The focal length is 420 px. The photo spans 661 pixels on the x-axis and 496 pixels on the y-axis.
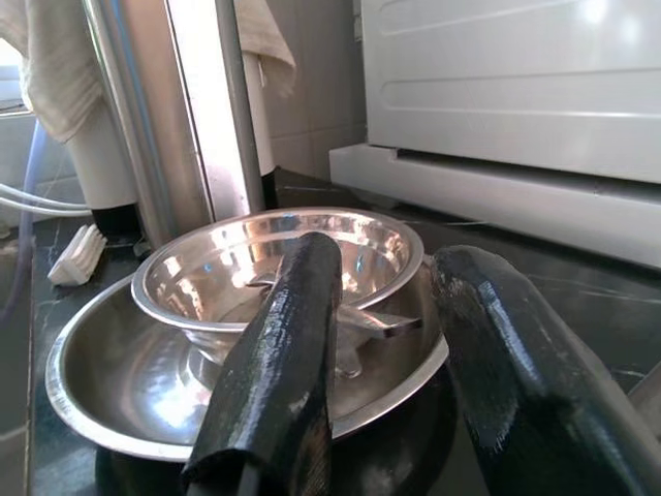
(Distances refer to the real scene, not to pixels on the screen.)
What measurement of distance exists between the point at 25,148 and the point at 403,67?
444 millimetres

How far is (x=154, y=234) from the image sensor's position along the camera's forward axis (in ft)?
1.162

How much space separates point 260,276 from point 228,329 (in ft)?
0.331

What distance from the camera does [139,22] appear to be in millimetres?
302

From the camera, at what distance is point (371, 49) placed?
51.8 cm

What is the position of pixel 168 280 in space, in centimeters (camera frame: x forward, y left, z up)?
(22.4, 8.8, -2.3)

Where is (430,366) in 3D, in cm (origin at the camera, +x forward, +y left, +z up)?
(15.9, -3.8, -5.0)

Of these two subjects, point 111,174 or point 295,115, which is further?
point 295,115

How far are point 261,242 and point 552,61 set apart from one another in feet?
0.942

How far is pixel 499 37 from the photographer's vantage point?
380 millimetres

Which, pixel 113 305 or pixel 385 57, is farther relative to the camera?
pixel 385 57

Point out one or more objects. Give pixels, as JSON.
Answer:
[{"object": "bowl", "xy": [269, 274]}]

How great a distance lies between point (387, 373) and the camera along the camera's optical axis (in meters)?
0.195

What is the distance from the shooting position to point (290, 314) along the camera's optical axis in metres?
0.065

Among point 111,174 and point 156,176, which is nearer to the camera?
point 156,176

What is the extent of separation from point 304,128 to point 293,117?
28 mm

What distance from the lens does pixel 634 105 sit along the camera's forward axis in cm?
30.7

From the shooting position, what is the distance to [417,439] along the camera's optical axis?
170 millimetres
